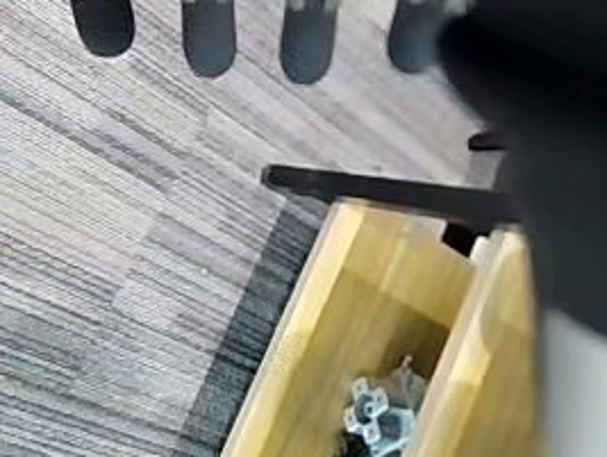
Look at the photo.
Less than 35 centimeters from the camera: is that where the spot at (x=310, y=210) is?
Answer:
No
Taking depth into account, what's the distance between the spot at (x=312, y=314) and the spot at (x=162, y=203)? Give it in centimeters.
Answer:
18.3 centimeters
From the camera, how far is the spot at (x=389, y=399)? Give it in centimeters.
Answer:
71.9 centimeters
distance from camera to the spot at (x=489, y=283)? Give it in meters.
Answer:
0.544 meters
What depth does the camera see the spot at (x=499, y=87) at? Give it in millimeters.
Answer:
62 millimeters
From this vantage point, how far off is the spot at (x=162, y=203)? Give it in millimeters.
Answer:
702 millimeters
